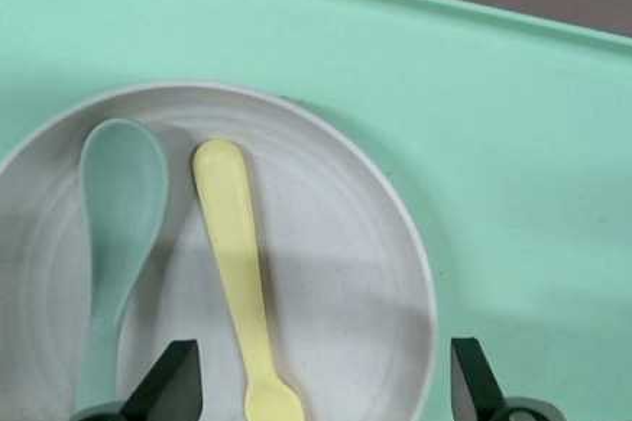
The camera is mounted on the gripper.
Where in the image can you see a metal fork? I can't answer that: there isn't a metal fork in the photo.
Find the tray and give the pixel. <548, 184>
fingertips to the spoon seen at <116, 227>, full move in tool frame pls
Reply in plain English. 9.0 centimetres left, 2.2 centimetres up and 7.1 centimetres forward from the fingertips.
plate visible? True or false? True
